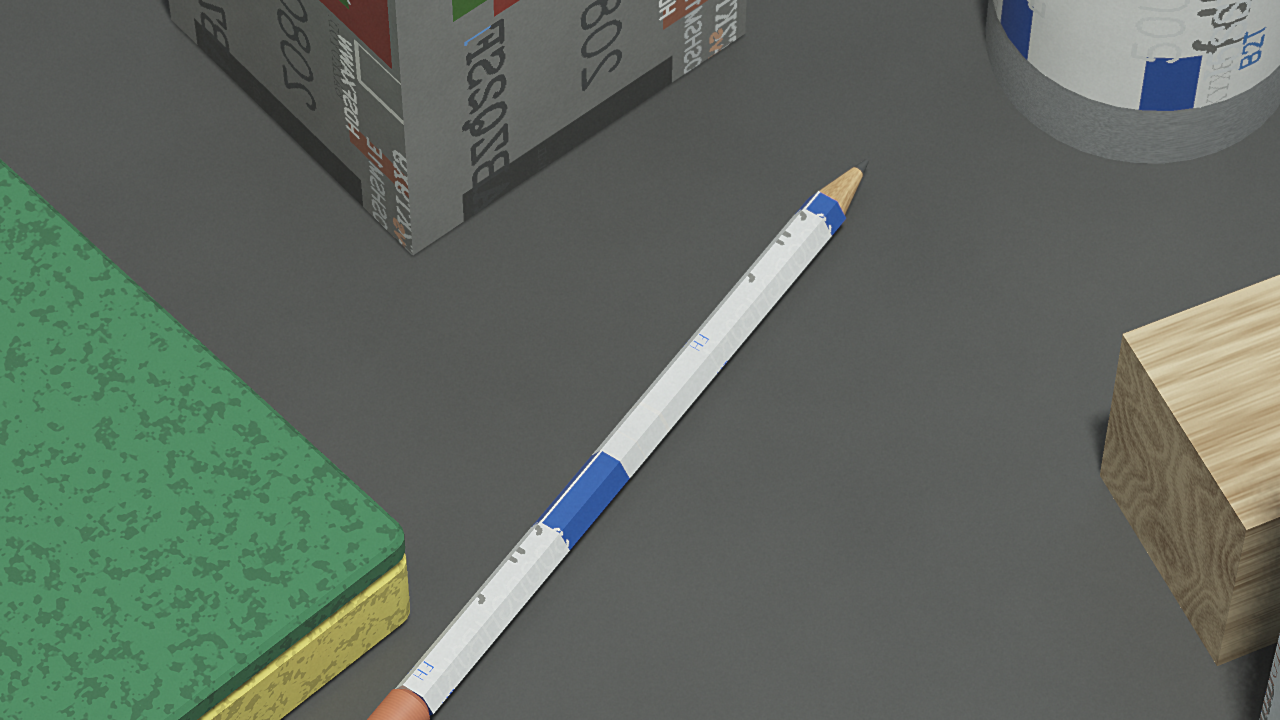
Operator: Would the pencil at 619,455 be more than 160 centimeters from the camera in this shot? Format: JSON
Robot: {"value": false}
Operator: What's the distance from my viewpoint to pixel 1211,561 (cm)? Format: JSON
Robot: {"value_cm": 68.2}
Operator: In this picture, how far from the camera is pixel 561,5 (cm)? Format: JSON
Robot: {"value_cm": 72.2}
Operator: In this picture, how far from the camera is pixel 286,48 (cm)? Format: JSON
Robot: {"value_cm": 73.6}
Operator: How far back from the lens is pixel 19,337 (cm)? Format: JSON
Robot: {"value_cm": 70.2}
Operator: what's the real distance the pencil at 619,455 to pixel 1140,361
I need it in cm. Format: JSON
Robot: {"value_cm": 9.0}
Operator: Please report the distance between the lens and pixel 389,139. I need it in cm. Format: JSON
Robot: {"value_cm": 72.1}
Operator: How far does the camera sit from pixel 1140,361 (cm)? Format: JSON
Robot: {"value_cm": 68.1}
